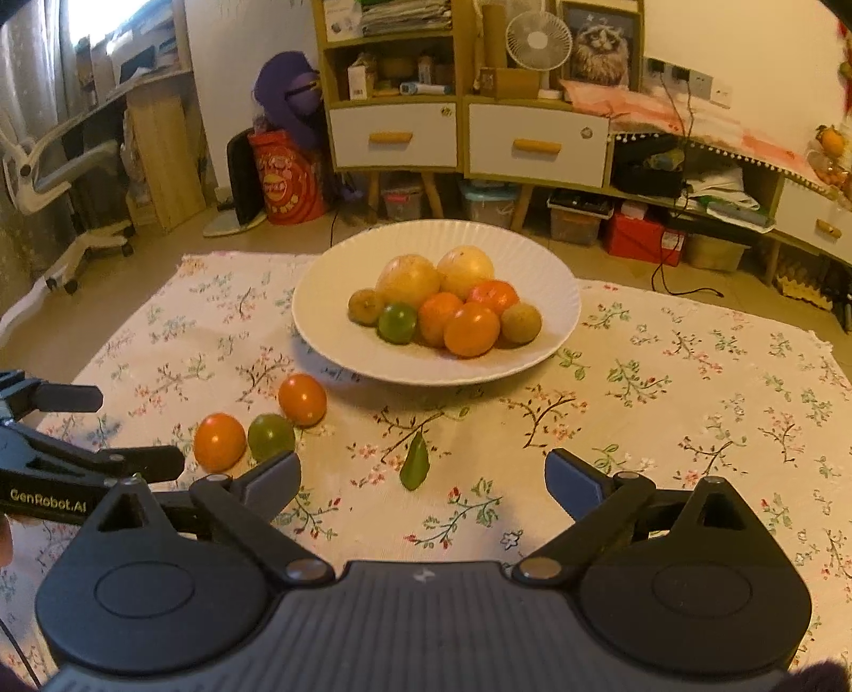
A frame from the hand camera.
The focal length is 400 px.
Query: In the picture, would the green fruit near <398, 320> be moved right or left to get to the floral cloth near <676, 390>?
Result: right
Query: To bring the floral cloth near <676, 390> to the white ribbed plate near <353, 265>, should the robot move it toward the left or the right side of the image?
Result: left
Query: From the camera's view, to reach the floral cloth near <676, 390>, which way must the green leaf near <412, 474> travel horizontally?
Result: right
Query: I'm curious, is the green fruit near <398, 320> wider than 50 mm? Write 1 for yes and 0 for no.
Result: 0
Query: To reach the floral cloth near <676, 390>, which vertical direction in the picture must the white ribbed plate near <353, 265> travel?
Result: down
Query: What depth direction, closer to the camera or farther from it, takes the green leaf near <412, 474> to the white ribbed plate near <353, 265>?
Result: farther
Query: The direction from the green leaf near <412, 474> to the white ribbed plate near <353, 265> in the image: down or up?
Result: up
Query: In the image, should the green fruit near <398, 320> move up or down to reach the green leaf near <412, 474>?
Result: down
